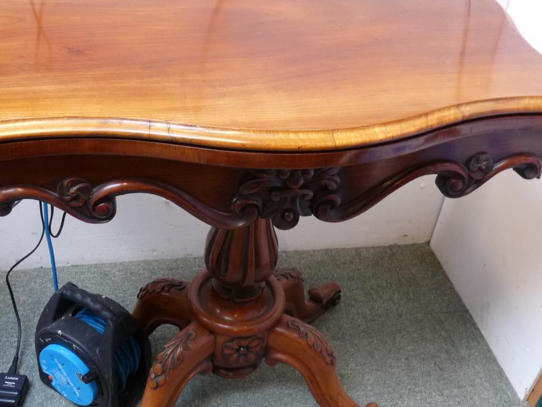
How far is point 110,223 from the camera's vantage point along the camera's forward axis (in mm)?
1376

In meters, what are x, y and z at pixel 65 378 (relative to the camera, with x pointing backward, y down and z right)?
(-1.04, 0.30, -0.35)

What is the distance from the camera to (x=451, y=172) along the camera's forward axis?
776 millimetres

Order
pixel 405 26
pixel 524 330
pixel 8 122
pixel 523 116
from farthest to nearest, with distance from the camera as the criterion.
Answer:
pixel 524 330
pixel 405 26
pixel 523 116
pixel 8 122

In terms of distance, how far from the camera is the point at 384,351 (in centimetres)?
131

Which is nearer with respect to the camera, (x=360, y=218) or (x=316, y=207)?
(x=316, y=207)

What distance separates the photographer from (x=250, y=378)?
48.0 inches

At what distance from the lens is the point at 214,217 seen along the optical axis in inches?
29.0

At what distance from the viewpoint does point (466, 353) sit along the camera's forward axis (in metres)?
1.33

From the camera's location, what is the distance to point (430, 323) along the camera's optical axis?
1.39 m

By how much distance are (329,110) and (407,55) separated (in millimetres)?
196

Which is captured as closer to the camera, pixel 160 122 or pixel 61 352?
pixel 160 122

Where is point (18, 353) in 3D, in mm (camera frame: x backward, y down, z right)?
(-1189, 291, -492)

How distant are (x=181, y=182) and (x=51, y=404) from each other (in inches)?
25.8

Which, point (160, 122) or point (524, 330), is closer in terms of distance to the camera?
point (160, 122)

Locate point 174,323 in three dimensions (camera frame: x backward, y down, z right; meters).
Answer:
(-1.19, 0.23, -0.19)

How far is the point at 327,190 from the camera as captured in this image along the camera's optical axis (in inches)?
29.3

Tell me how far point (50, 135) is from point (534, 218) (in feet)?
3.07

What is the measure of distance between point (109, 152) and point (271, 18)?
354 millimetres

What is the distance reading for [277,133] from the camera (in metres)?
0.61

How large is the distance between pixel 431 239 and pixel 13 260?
3.34 ft

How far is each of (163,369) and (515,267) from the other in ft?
2.36

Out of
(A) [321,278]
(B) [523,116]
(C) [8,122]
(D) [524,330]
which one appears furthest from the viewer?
(A) [321,278]
